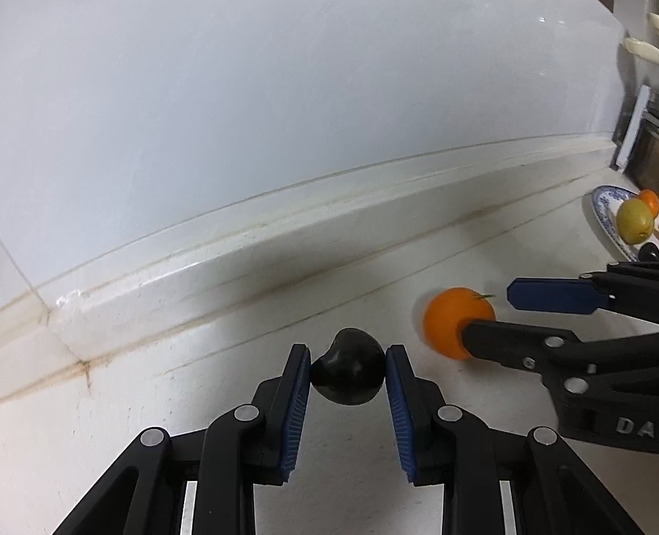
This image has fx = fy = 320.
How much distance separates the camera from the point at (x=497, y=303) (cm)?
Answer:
It's about 18.5 cm away.
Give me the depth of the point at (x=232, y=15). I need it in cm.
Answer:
10.2 cm.
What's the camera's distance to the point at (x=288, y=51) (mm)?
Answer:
The depth is 125 mm.
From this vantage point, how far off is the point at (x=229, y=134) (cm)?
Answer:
Depth: 14.1 cm.
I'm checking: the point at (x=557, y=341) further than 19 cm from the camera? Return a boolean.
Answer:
False
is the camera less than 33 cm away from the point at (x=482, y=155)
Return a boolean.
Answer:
True
